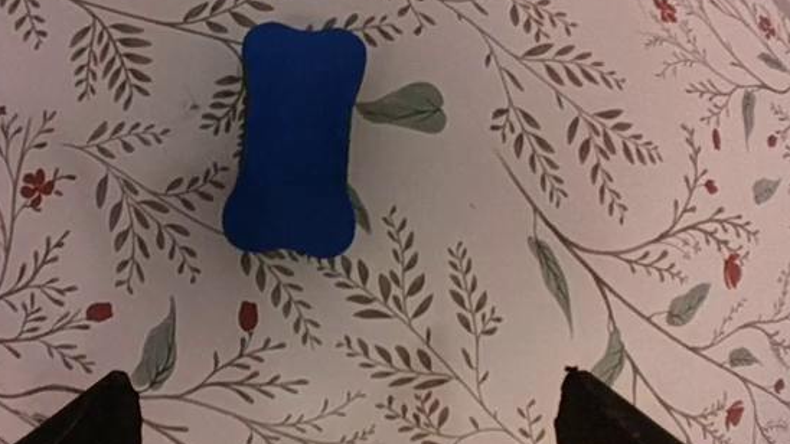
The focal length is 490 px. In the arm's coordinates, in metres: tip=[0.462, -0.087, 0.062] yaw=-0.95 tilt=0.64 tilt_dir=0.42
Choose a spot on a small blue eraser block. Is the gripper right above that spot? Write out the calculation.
Small blue eraser block: pixel (289, 202)
Spot straight below the gripper: (323, 349)
Gap right in the image: about -0.011 m
Gap up in the image: about 0.046 m
Image right, in the arm's axes = (cos(yaw), sin(yaw)) = (cos(-0.95), sin(-0.95)) = (0.582, -0.813)
Image up, in the arm's axes = (-sin(yaw), cos(yaw)) = (0.813, 0.582)
Move = gap right * image right + gap up * image up = -0.011 * (0.582, -0.813) + 0.046 * (0.813, 0.582) = (0.031, 0.036) m
New position = tip + move = (0.462, -0.087) + (0.031, 0.036) = (0.493, -0.051) m
Distance to move = sqrt(0.031^2 + 0.036^2) = 0.048 m
Lined up (within 0.02 m)? 0.048 >= 0.02, so no
